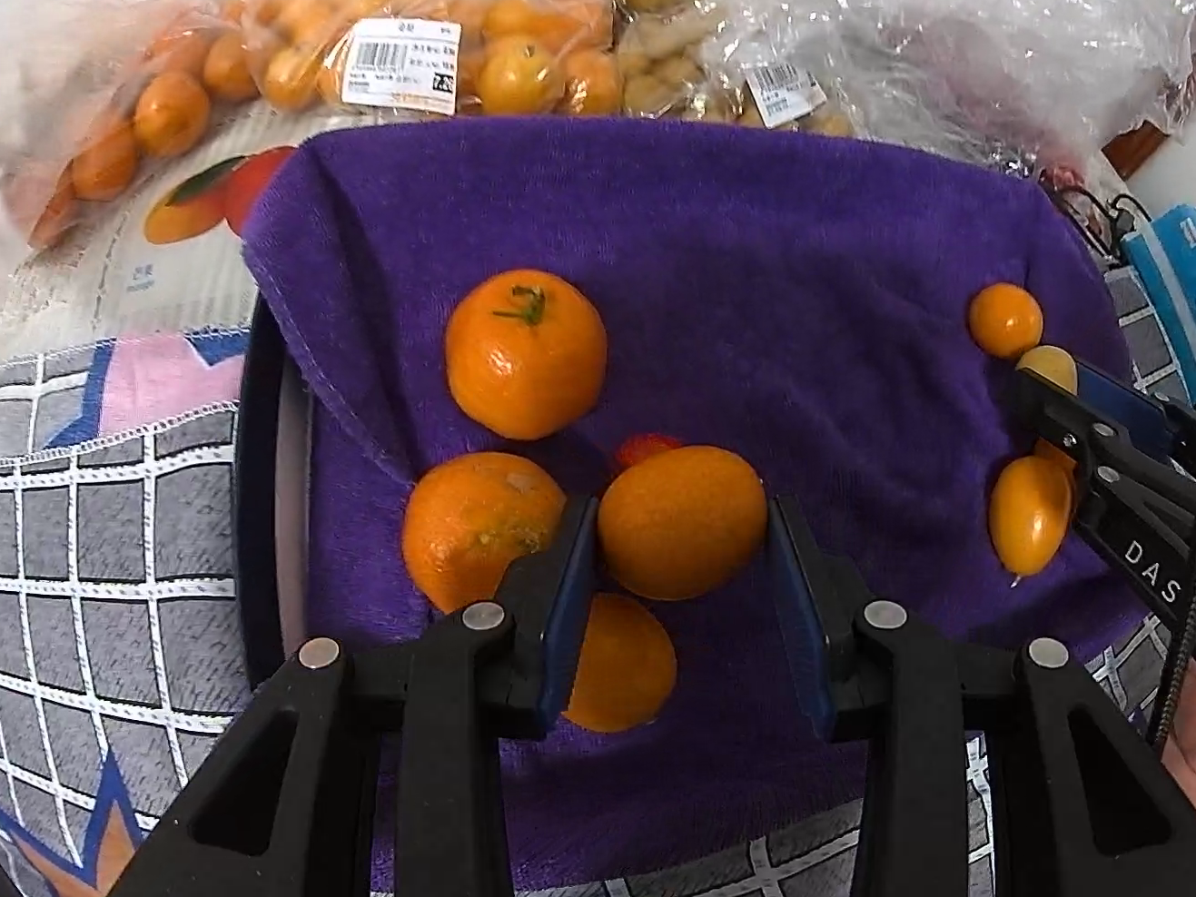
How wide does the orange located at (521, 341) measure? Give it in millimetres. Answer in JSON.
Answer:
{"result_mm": 40}
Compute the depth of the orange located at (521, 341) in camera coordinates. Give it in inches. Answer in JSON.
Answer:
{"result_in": 5.0}
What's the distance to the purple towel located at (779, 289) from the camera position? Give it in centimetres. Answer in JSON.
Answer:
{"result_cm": 19.6}
